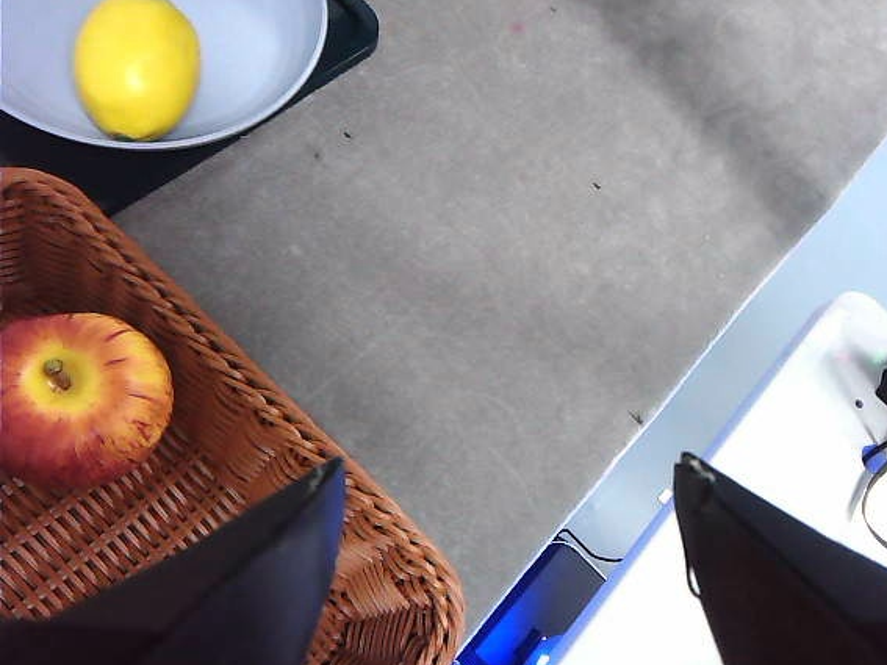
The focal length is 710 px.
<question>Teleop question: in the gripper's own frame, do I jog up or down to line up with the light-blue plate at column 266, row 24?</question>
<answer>Up</answer>
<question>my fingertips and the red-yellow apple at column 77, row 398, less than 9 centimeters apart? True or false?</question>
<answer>False</answer>
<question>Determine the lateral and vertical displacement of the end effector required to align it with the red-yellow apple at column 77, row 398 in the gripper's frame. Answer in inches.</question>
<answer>Left 6.6 inches, down 1.9 inches</answer>
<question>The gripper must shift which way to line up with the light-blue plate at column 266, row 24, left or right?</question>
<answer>Left</answer>
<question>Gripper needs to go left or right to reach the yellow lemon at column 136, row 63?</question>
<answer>Left</answer>
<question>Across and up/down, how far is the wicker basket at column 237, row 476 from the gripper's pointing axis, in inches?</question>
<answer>Left 5.1 inches, down 4.3 inches</answer>
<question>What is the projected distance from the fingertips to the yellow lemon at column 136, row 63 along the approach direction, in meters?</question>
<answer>Approximately 0.268 meters</answer>
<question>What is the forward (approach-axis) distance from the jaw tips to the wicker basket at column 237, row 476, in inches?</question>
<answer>Approximately 7.0 inches</answer>
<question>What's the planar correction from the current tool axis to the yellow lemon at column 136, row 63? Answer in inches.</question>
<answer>Left 7.4 inches, up 2.9 inches</answer>
